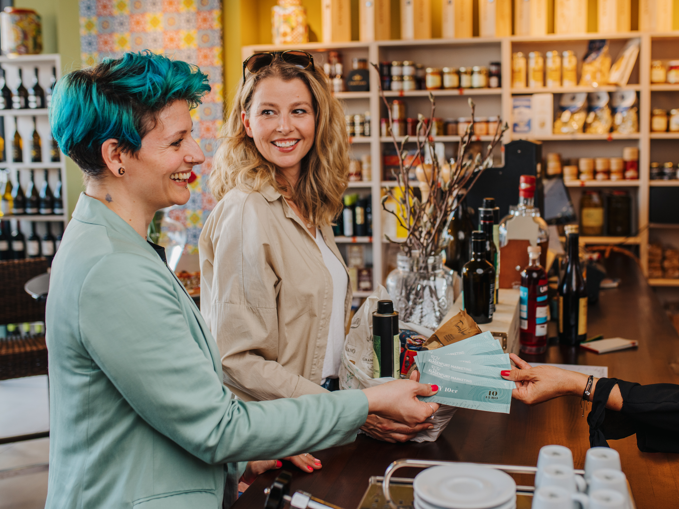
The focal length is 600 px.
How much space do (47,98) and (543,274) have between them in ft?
15.1

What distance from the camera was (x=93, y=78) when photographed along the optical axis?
971mm

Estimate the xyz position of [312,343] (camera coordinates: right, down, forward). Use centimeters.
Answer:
(-7, 23, 154)

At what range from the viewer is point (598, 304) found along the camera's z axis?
2519mm

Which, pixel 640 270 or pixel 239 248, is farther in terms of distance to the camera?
pixel 640 270

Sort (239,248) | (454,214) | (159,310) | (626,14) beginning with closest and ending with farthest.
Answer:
(159,310), (239,248), (454,214), (626,14)

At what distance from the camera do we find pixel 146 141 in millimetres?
996

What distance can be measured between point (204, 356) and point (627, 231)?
14.2 feet

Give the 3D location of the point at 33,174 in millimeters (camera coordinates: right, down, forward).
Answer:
(-2620, -689, 5136)

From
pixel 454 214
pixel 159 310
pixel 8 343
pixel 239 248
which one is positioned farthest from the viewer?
pixel 8 343

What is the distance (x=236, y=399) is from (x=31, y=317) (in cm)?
240

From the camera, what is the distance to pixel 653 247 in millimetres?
4656

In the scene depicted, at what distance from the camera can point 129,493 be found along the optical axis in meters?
0.91

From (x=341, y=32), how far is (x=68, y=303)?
4.23 metres

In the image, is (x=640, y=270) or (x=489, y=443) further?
(x=640, y=270)

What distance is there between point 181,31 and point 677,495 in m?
4.74

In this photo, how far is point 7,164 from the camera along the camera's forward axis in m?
4.86

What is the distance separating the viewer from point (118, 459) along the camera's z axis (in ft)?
3.02

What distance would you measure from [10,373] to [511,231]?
2.15 meters

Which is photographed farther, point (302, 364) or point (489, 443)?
point (302, 364)

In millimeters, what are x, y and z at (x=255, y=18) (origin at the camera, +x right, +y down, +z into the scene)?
(-710, -2004, 5088)

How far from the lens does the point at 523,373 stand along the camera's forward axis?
4.17ft

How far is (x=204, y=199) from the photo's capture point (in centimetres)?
493
